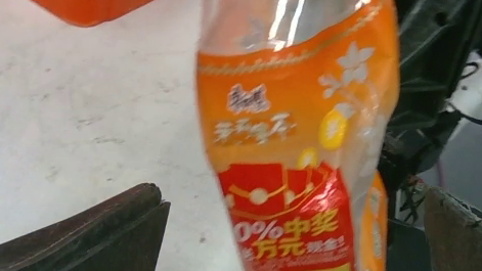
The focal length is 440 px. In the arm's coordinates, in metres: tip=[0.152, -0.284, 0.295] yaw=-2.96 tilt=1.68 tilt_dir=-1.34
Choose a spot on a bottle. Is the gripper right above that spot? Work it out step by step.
Bottle: at (298, 48)
Where the gripper would land: (291, 193)
Error right in the image ≈ -0.019 m
Error up in the image ≈ 0.001 m
Image right, in the arm's axes = (cos(yaw), sin(yaw)) = (cos(-2.96), sin(-2.96)) = (-0.984, -0.181)
Image up, in the arm's axes = (-sin(yaw), cos(yaw)) = (0.181, -0.984)
Move = error right × image right + error up × image up = -0.019 × (-0.984, -0.181) + 0.001 × (0.181, -0.984) = (0.019, 0.002) m
New position = tip + move = (0.152, -0.284) + (0.019, 0.002) = (0.171, -0.282) m
Length of the move = √(0.019² + 0.002²) = 0.019 m
Lined up (within 0.02 m)? 0.019 < 0.02, so yes
